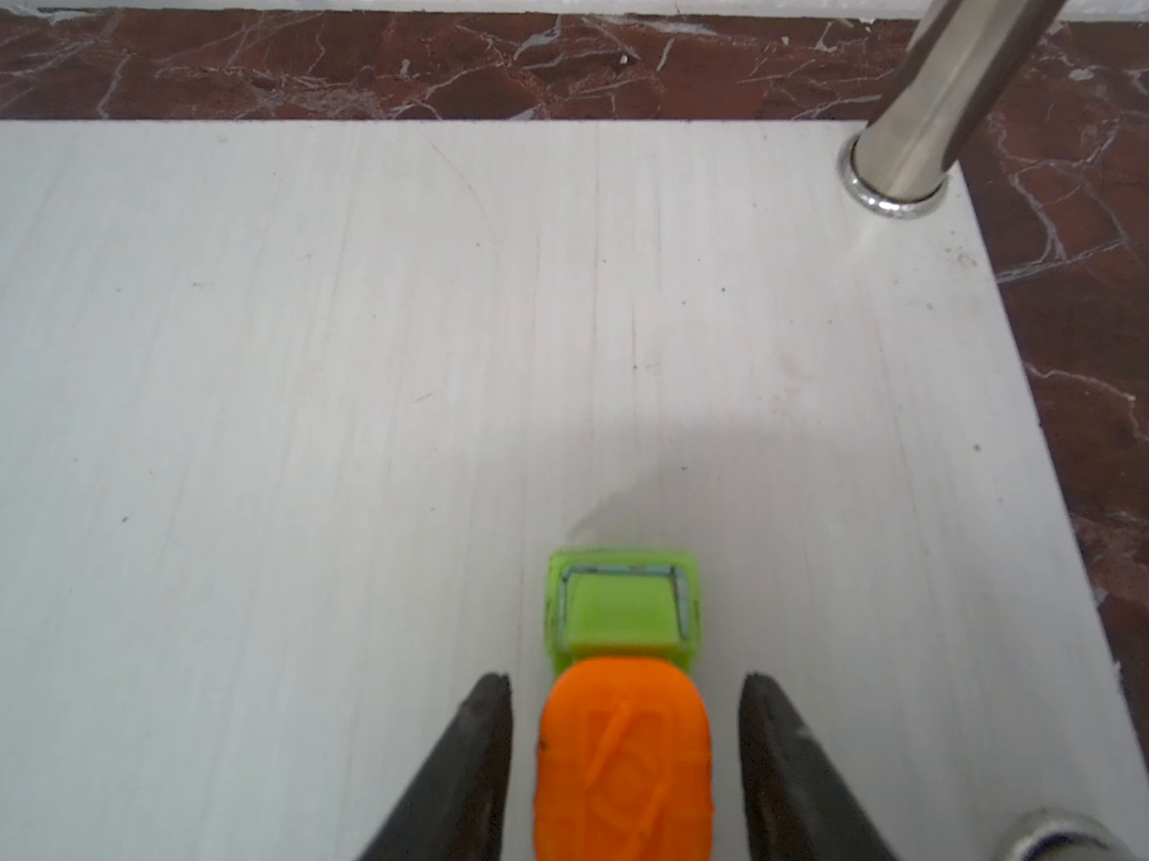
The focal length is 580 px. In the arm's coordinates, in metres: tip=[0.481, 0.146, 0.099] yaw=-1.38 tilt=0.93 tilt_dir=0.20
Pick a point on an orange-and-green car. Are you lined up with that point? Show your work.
Orange-and-green car: at (624, 748)
Going straight down, the gripper lands at: (611, 700)
Error right in the picture ~ 0.002 m
Error up in the picture ~ -0.005 m
Picture right, in the arm's axes = (cos(yaw), sin(yaw)) = (cos(-1.38), sin(-1.38)) = (0.190, -0.982)
Picture up, in the arm's axes = (-sin(yaw), cos(yaw)) = (0.982, 0.190)
Move = error right * picture right + error up * picture up = 0.002 * (0.190, -0.982) + (-0.005) * (0.982, 0.190) = (-0.005, -0.003) m
New position = tip + move = (0.481, 0.146) + (-0.005, -0.003) = (0.476, 0.143) m
Length of the move = sqrt((-0.005)**2 + (-0.003)**2) = 0.006 m
Lined up (within 0.02 m)? 0.006 < 0.02, so yes
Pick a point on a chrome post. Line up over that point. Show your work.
Chrome post: at (964, 35)
Going straight down, the gripper lands at: (611, 700)
Error right in the picture ~ 0.077 m
Error up in the picture ~ 0.119 m
Picture right, in the arm's axes = (cos(yaw), sin(yaw)) = (cos(-1.38), sin(-1.38)) = (0.190, -0.982)
Picture up, in the arm's axes = (-sin(yaw), cos(yaw)) = (0.982, 0.190)
Move = error right * picture right + error up * picture up = 0.077 * (0.190, -0.982) + 0.119 * (0.982, 0.190) = (0.131, -0.053) m
New position = tip + move = (0.481, 0.146) + (0.131, -0.053) = (0.612, 0.093) m
Length of the move = sqrt(0.131**2 + (-0.053)**2) = 0.141 m
Lined up before the move (within 0.02 m)? 0.141 >= 0.02, so no
